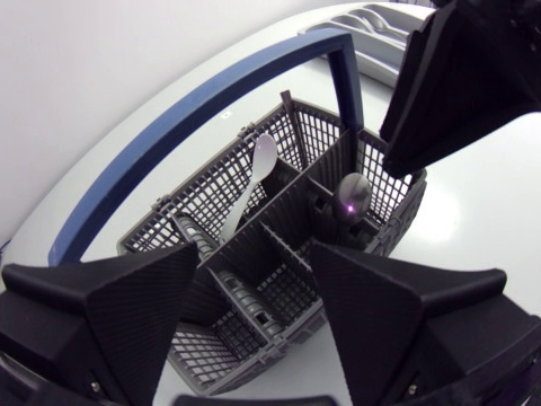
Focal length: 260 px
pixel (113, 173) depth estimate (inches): 3.5
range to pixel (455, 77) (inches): 2.7
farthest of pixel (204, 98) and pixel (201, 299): pixel (201, 299)
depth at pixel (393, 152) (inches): 4.0
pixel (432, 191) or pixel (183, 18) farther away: pixel (183, 18)
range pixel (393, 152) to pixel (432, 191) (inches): 8.9
